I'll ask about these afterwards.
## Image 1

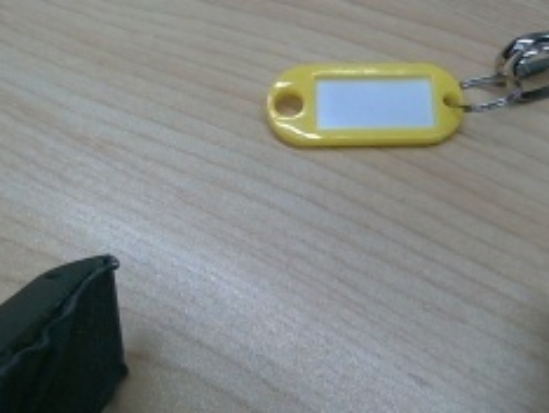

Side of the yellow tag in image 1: right.
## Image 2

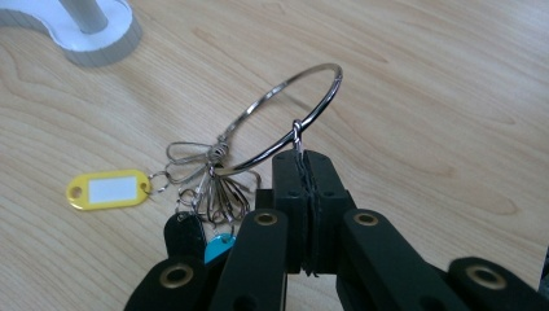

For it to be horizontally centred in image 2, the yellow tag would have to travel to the right.
